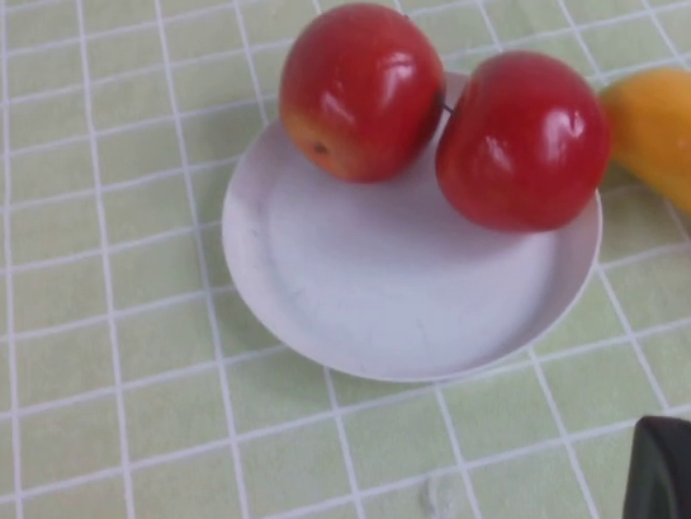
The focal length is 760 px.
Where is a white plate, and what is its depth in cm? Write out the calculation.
Position in the image: (375, 282)
Edges: (229, 186), (559, 319)
Span in the image = √((559 - 229)² + (319 - 186)²) = 356 px
True span ≈ 17.8 cm
Depth = focal length × true span / span in the image = 760 × 17.8 / 356 = 38.0 cm
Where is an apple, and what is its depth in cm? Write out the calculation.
Position in the image: (525, 140)
Edges: (488, 227), (564, 64)
Span in the image = √((564 - 488)² + (227 - 64)²) = 180 px
True span ≈ 7.8 cm
Depth = focal length × true span / span in the image = 760 × 7.8 / 180 = 32.9 cm
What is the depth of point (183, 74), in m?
0.46
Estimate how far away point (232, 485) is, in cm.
33.8
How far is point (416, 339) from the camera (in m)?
0.36
